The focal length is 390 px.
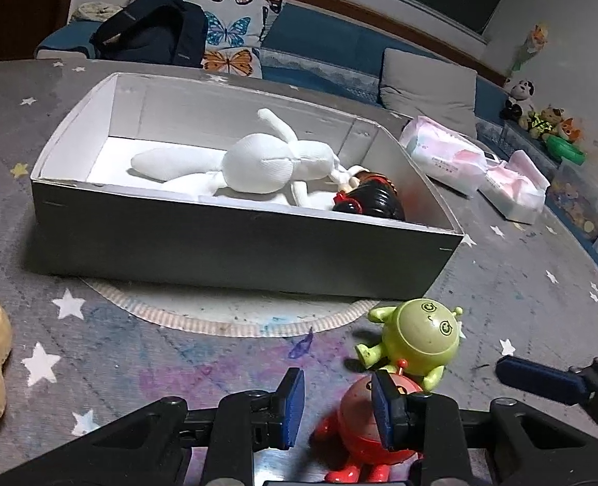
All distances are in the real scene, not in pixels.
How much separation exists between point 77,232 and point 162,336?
0.078 metres

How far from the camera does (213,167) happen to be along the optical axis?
31.0 centimetres

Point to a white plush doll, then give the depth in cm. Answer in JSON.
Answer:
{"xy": [264, 164], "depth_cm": 30.5}

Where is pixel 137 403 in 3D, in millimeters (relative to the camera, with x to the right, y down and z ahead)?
(-86, 80, 174)

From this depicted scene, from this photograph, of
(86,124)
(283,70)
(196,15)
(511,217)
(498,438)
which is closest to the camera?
(498,438)

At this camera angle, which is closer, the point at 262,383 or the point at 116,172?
the point at 262,383

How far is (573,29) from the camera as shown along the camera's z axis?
1.817m

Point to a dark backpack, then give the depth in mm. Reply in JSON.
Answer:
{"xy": [154, 31], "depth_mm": 1110}

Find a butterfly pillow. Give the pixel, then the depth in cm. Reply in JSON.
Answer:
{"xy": [226, 18], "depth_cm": 141.9}

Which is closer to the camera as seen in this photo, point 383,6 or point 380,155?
point 380,155

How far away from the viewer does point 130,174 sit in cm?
30.7

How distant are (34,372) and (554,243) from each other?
667mm

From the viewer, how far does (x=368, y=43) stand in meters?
1.868

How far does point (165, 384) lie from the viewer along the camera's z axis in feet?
0.618

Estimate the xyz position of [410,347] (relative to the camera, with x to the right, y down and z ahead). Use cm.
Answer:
(6.5, 6.1, 21.4)

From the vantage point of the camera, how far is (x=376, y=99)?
1.991 metres

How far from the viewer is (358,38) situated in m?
1.841

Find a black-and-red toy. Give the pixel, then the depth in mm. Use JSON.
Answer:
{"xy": [370, 198], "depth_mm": 292}

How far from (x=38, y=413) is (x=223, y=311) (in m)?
0.132

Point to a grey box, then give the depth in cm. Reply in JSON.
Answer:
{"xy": [243, 241], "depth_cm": 22.2}

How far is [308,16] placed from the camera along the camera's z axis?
1707 millimetres

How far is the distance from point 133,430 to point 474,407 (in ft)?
0.783
